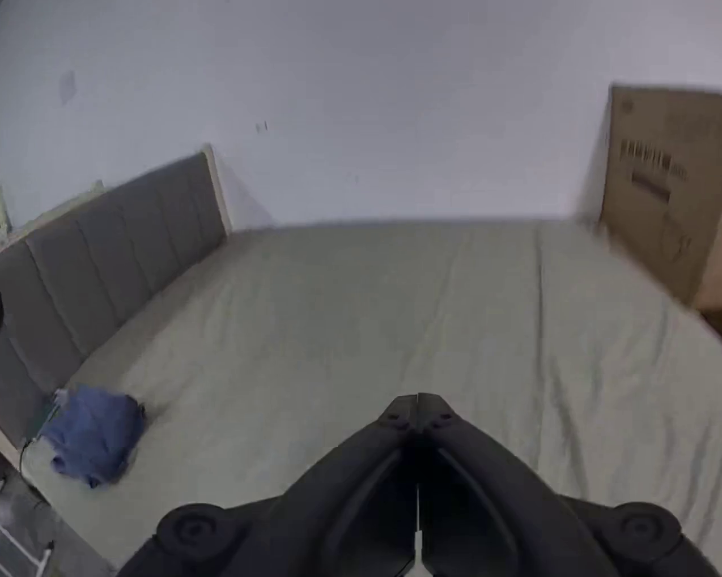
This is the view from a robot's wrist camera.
Measured from the camera, point <555, 13> is 62 cm away.
The distance separating point <334, 368> and point <463, 161> is roughly 81 cm.
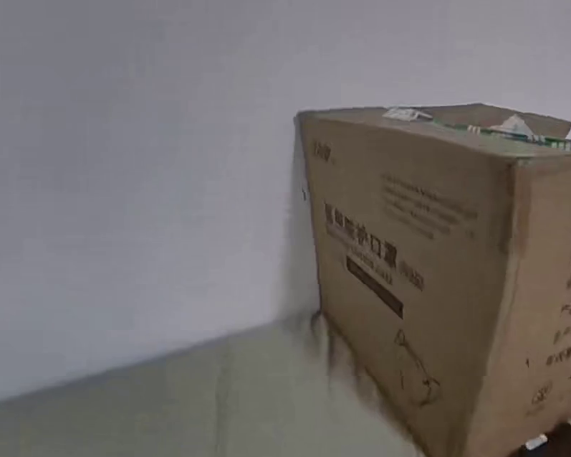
Measured from the camera, point <165, 60> is 78 cm away.
The distance separating point <82, 14> and point <110, 171> is roughly 34 cm.
